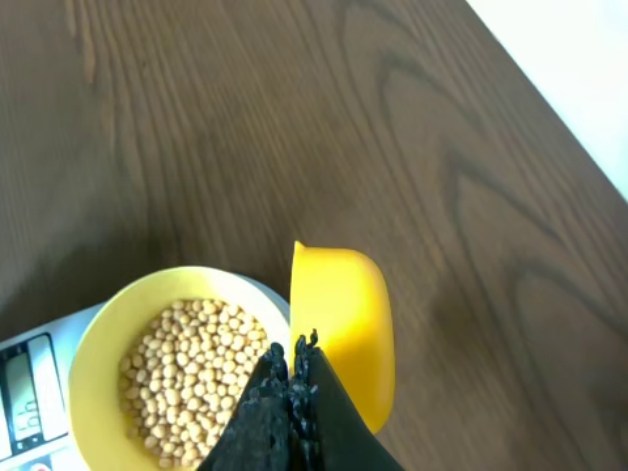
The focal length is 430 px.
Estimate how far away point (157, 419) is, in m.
0.244
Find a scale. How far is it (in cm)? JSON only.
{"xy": [22, 366], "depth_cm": 28.4}
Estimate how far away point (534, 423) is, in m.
0.280
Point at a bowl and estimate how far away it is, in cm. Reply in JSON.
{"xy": [113, 452], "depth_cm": 22.5}
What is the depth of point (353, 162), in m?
0.350
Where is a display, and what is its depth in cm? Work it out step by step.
Location: (25, 420)
Opposite edges: (13, 358), (27, 436)
Size in pixels = sqrt((27 - 13)^2 + (436 - 358)^2) = 79 px
True size: about 5.2 cm
Distance from the camera = focal length * true size / size in pixels = 430 * 5.2 / 79 = 28.3 cm
